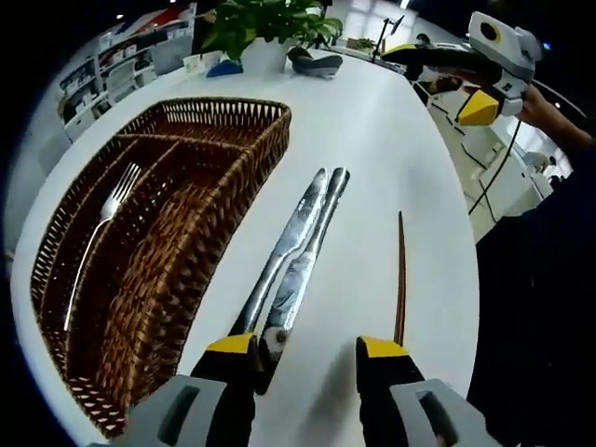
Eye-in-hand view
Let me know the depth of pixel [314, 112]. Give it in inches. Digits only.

11

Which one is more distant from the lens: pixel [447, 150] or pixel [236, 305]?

pixel [447, 150]

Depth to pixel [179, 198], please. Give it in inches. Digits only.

6

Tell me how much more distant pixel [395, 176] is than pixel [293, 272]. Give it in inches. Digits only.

3

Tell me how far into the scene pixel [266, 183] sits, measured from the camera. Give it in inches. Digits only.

7

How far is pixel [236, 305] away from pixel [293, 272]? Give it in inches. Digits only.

2

